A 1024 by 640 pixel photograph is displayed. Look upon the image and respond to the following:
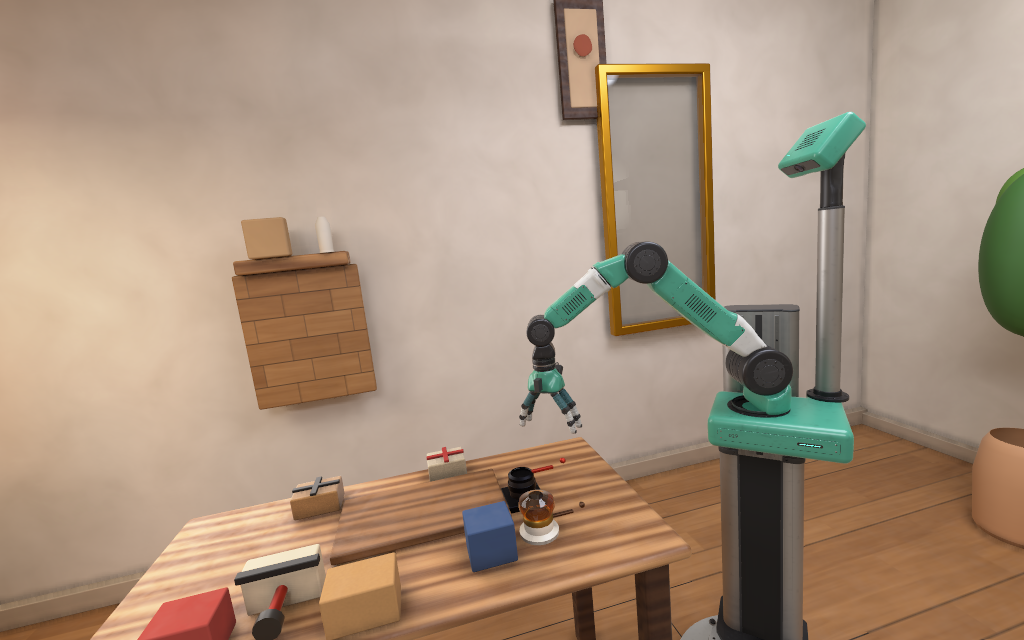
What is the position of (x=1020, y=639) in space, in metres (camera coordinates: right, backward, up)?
(1.630, -1.373, -1.024)

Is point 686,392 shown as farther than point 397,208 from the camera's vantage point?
Yes

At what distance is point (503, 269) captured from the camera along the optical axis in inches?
86.53

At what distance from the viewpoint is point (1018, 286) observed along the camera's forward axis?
5.202ft

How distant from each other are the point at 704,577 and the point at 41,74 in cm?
328.7

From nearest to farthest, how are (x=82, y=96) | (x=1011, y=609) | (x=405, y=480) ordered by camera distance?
(x=405, y=480), (x=1011, y=609), (x=82, y=96)

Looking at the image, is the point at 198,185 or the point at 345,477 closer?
the point at 198,185

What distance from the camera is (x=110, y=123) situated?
173.1cm

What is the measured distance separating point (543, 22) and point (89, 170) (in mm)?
2073

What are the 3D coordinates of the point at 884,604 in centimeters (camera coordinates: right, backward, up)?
(134.3, -154.4, -102.6)

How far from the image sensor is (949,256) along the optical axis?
7.633ft

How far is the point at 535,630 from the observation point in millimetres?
1584

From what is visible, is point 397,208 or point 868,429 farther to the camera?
point 868,429

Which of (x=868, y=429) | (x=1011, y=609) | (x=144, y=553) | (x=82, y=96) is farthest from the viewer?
(x=868, y=429)

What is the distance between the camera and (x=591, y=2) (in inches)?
81.95

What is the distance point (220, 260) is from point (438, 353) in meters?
1.050

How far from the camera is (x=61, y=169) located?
1713 mm

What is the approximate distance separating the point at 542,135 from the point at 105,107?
1839 mm

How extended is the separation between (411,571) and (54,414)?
77.01 inches

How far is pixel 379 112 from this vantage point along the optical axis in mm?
1961

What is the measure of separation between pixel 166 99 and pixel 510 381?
1.951 meters

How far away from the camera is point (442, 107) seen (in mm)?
2022

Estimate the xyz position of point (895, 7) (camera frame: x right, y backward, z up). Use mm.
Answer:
(2158, -2410, 1758)
